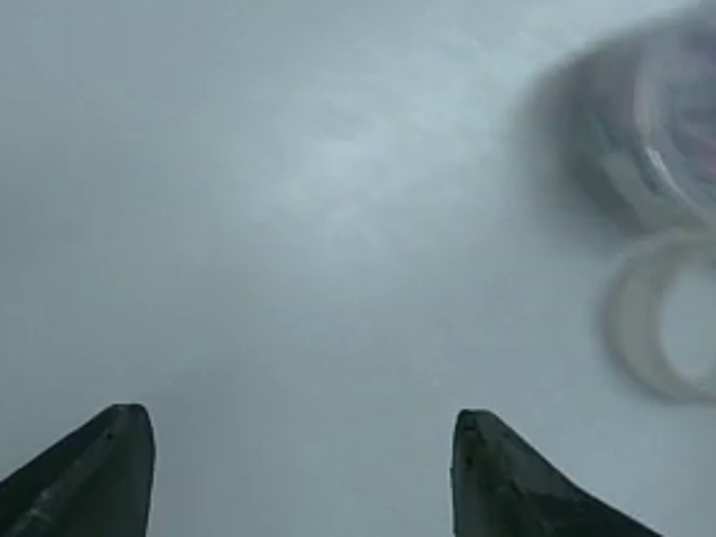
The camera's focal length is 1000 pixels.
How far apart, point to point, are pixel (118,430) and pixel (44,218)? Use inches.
I get 6.3 inches.

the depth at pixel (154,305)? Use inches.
It's about 11.2 inches away.

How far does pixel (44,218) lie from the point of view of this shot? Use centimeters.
The camera is 27.8 centimeters from pixel (44,218).

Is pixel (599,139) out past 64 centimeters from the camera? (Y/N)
N

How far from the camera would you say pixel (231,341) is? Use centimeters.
Somewhere near 28.7 centimeters.

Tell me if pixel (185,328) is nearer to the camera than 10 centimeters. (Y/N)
N

